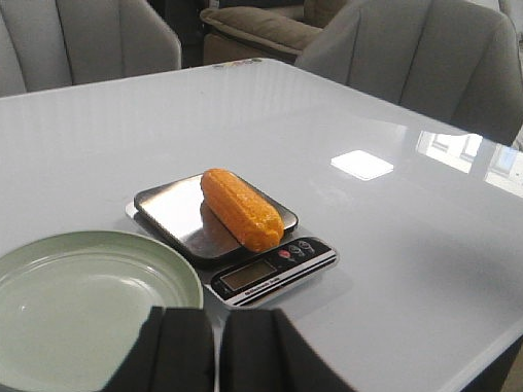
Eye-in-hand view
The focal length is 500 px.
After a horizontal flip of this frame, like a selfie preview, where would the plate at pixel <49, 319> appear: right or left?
right

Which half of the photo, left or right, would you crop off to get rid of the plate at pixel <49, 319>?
left

